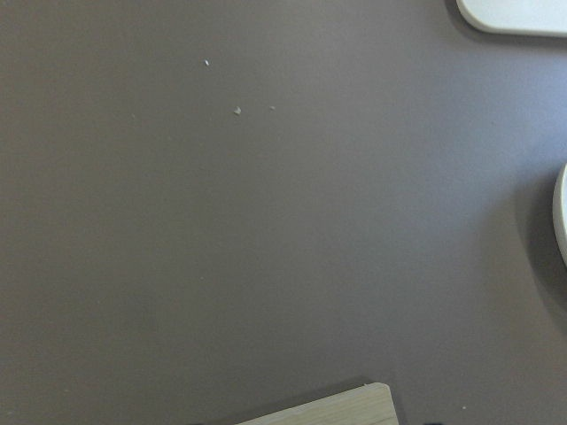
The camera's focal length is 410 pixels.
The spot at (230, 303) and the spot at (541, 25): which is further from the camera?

spot at (541, 25)

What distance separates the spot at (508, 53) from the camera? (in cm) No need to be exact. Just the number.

42

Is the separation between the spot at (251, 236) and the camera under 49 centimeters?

yes

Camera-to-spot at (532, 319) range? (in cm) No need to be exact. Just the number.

34

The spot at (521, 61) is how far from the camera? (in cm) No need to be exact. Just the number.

42

